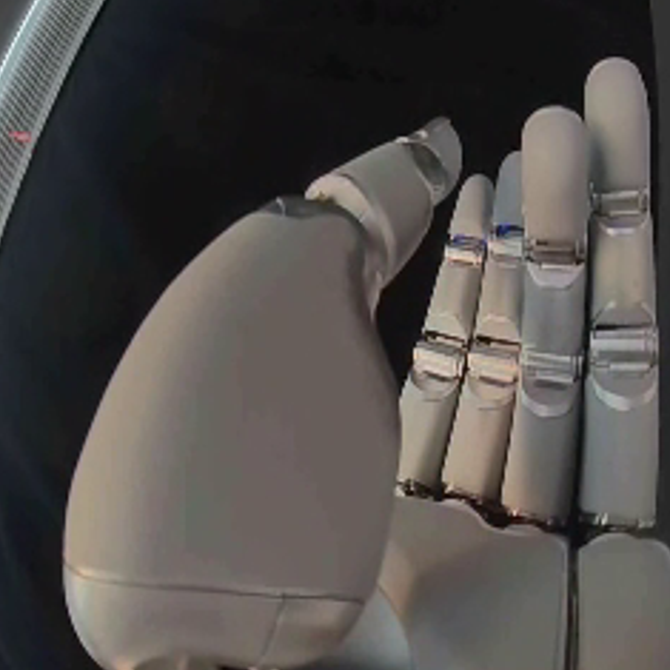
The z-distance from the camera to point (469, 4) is 22.5 in.
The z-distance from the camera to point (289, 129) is 26.4 in.
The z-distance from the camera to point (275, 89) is 27.5 in.
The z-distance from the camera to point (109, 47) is 38.8 in.
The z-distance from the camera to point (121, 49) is 37.5 in.
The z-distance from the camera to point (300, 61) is 27.0 in.
